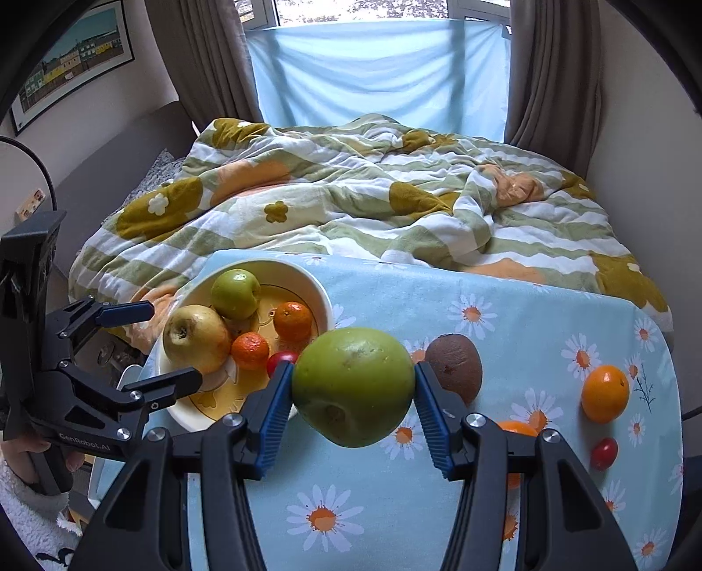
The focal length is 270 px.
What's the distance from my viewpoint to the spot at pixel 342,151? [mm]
792 mm.
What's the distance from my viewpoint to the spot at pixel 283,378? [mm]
102 mm.
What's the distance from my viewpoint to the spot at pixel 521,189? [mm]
651 mm.
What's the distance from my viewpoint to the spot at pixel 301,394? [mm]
102 mm.
